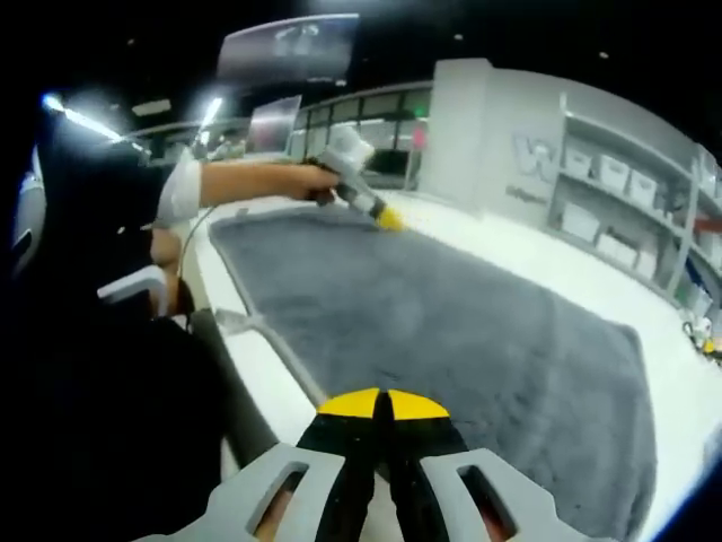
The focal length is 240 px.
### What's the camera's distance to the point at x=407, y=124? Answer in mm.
3274 mm, roughly.

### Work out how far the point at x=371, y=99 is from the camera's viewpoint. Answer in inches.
It's roughly 137.8 in from the lens.

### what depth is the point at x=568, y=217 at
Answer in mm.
That's 1646 mm.

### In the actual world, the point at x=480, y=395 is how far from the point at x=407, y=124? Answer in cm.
I get 411.8 cm.

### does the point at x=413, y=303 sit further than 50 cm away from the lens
No

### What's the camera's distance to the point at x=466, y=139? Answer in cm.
Somewhere near 225.6 cm.

